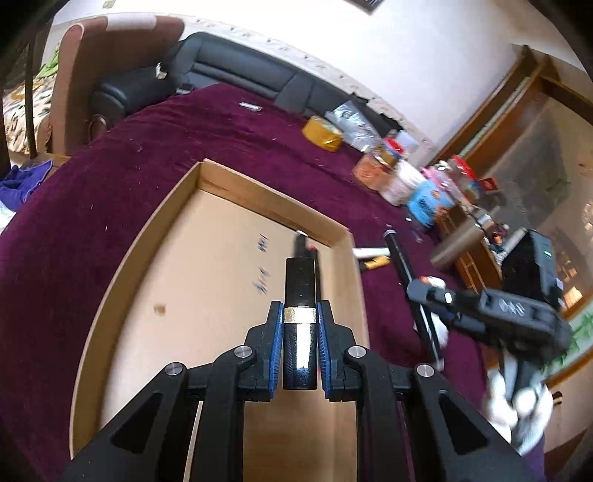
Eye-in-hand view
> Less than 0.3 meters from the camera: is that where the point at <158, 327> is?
Yes.
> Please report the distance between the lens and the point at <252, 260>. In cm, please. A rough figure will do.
22 centimeters.
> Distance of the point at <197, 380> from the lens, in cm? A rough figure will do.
6 centimeters.
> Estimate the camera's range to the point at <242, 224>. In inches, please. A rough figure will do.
10 inches.
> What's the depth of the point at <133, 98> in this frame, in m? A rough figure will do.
0.69 meters.
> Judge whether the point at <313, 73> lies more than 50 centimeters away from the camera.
Yes.
